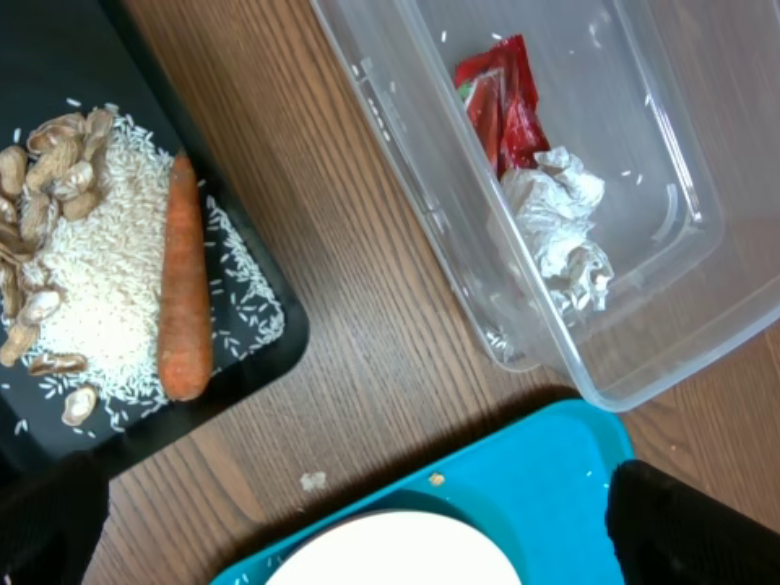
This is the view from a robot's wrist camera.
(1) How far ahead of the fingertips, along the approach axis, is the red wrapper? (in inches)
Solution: 9.5 inches.
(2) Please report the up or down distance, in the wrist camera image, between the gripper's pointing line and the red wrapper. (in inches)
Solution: Up: 1.8 inches.
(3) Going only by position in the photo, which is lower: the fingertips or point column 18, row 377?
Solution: The fingertips.
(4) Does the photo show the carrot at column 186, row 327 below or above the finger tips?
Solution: Above.
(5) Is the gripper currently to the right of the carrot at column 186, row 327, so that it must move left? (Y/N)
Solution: Y.
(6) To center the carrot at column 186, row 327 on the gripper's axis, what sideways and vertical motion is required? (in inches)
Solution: Left: 3.4 inches / down: 2.3 inches.
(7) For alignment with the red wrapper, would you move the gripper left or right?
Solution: Right.
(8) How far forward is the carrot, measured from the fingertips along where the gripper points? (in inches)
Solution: 6.3 inches.
